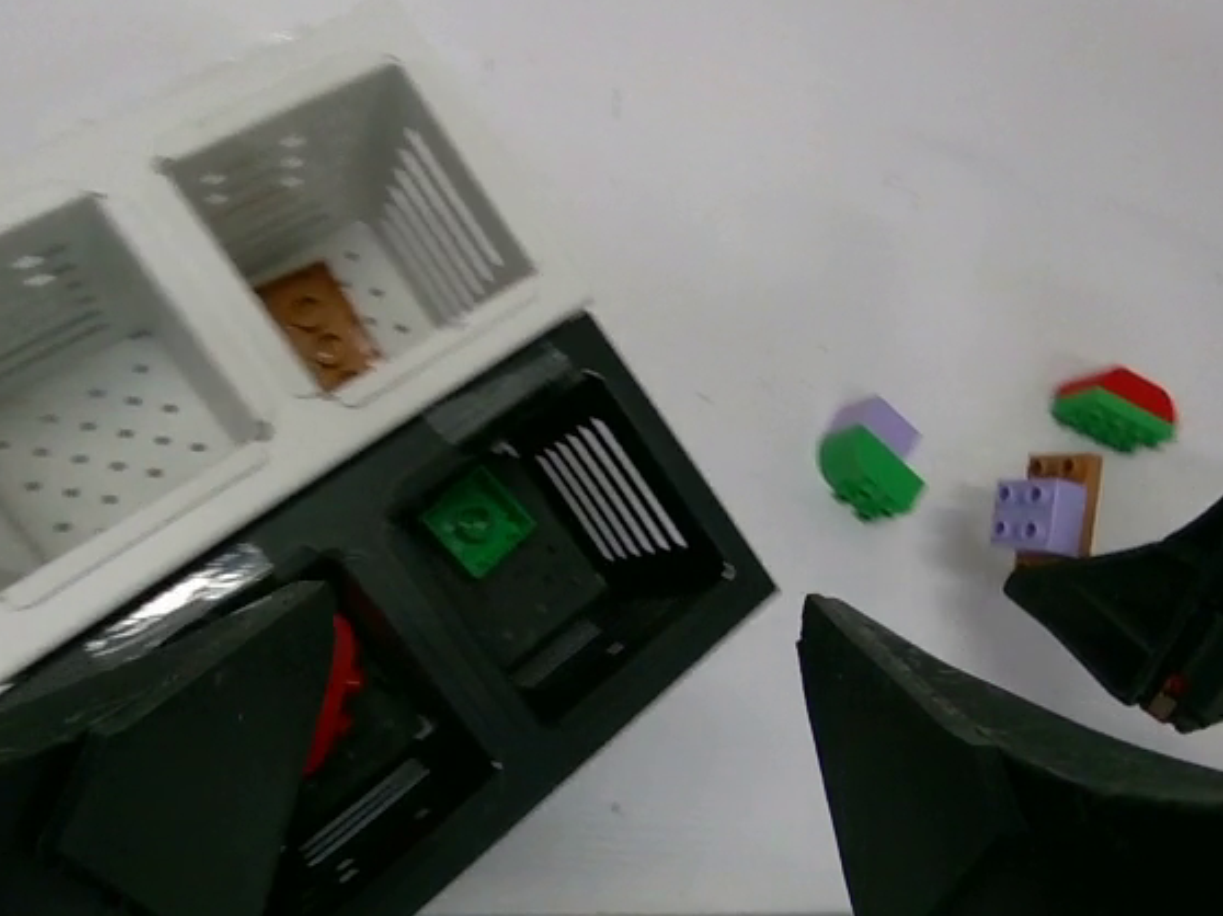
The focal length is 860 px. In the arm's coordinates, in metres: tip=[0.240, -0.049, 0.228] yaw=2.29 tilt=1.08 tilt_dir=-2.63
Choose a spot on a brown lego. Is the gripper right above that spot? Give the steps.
Brown lego: pixel (305, 301)
Spot straight below the gripper: (448, 622)
Offset right in the image: about -0.040 m
Offset up in the image: about 0.123 m
Image right, in the arm's axes = (cos(yaw), sin(yaw)) = (cos(2.29), sin(2.29)) = (-0.659, 0.752)
Image up, in the arm's axes = (-sin(yaw), cos(yaw)) = (-0.752, -0.659)
Move = offset right * image right + offset up * image up = -0.040 * (-0.659, 0.752) + 0.123 * (-0.752, -0.659) = (-0.066, -0.111) m
Target = tip + move = (0.240, -0.049) + (-0.066, -0.111) = (0.174, -0.160) m
Distance to move = sqrt((-0.066)^2 + (-0.111)^2) = 0.129 m
Lined up (within 0.02 m)? 0.129 >= 0.02, so no
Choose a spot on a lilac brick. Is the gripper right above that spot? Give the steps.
Lilac brick: pixel (1037, 516)
Spot straight below the gripper: (448, 622)
Offset right in the image: about 0.272 m
Offset up in the image: about 0.054 m
Image right, in the arm's axes = (cos(yaw), sin(yaw)) = (cos(2.29), sin(2.29)) = (-0.659, 0.752)
Image up, in the arm's axes = (-sin(yaw), cos(yaw)) = (-0.752, -0.659)
Move = offset right * image right + offset up * image up = 0.272 * (-0.659, 0.752) + 0.054 * (-0.752, -0.659) = (-0.220, 0.169) m
Target = tip + move = (0.240, -0.049) + (-0.220, 0.169) = (0.020, 0.120) m
Distance to move = sqrt((-0.220)^2 + 0.169^2) = 0.277 m
Lined up (within 0.02 m)? 0.277 >= 0.02, so no
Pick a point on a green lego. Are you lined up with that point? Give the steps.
Green lego: pixel (476, 520)
Spot straight below the gripper: (448, 622)
Offset right in the image: about 0.028 m
Offset up in the image: about 0.042 m
Image right, in the arm's axes = (cos(yaw), sin(yaw)) = (cos(2.29), sin(2.29)) = (-0.659, 0.752)
Image up, in the arm's axes = (-sin(yaw), cos(yaw)) = (-0.752, -0.659)
Move = offset right * image right + offset up * image up = 0.028 * (-0.659, 0.752) + 0.042 * (-0.752, -0.659) = (-0.050, -0.007) m
Target = tip + move = (0.240, -0.049) + (-0.050, -0.007) = (0.190, -0.056) m
Distance to move = sqrt((-0.050)^2 + (-0.007)^2) = 0.050 m
Lined up (within 0.02 m)? 0.050 >= 0.02, so no
